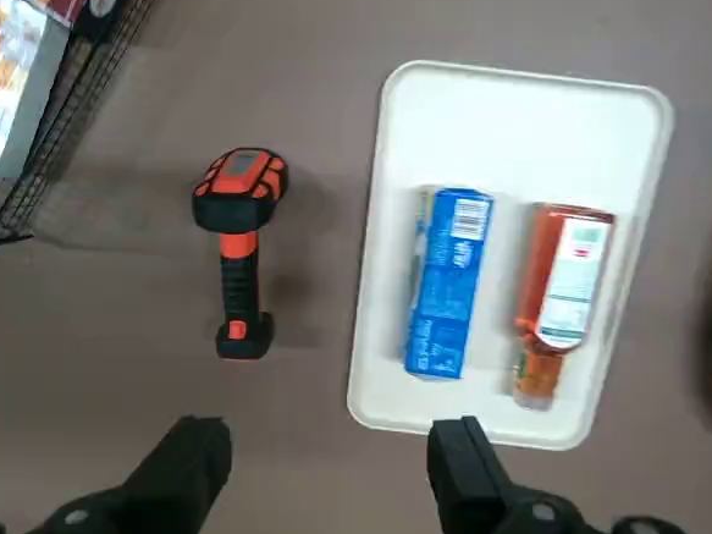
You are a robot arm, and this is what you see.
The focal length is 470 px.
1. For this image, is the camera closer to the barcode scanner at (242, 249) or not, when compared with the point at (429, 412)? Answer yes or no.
yes
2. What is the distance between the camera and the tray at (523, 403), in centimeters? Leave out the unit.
46.8
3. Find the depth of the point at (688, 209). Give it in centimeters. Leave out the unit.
45.4
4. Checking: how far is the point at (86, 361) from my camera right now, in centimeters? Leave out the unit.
53.3
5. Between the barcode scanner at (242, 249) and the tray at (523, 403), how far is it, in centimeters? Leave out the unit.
31.3
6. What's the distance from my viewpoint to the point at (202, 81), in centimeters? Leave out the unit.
45.9
